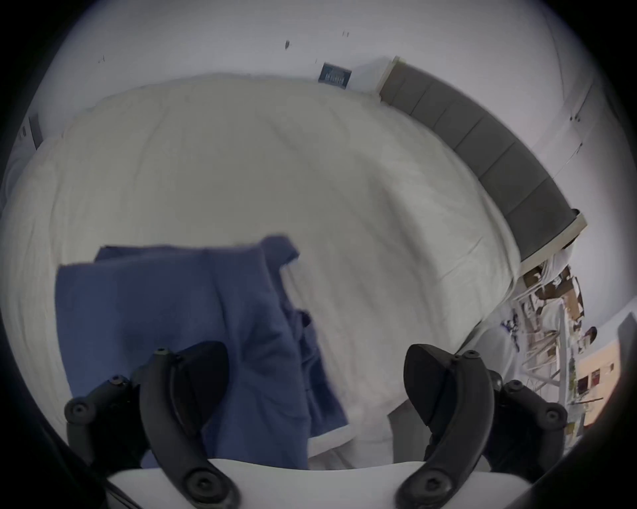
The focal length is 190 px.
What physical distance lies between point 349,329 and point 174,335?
0.520 ft

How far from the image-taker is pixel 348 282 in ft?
0.658

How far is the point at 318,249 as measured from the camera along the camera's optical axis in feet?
0.674

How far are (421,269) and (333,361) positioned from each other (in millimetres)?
183

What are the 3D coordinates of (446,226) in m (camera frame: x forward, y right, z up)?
(0.335, 0.266, 0.060)

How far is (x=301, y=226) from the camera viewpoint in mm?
211

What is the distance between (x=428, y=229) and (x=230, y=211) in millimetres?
315

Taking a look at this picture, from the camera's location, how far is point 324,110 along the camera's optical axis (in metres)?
0.407

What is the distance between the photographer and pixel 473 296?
27.6 cm

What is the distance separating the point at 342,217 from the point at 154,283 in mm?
223

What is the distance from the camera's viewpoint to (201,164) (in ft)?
0.662

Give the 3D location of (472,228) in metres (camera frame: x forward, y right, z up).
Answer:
(0.384, 0.403, 0.071)

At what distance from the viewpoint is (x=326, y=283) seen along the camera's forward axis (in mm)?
191

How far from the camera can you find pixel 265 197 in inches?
8.35

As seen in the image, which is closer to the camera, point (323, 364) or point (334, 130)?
point (323, 364)

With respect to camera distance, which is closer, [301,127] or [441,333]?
[441,333]

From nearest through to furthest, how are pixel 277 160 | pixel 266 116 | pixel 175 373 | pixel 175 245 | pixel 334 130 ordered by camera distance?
pixel 175 373, pixel 175 245, pixel 277 160, pixel 266 116, pixel 334 130

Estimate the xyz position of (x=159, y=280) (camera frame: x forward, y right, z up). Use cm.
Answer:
(12.9, -14.2, -2.2)

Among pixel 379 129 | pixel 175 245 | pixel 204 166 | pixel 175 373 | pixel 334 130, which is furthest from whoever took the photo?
pixel 379 129

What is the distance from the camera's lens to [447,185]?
433 millimetres

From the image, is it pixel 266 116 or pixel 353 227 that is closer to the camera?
pixel 353 227

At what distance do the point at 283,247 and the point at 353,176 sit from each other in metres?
0.185

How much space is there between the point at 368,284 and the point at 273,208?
13.9 cm
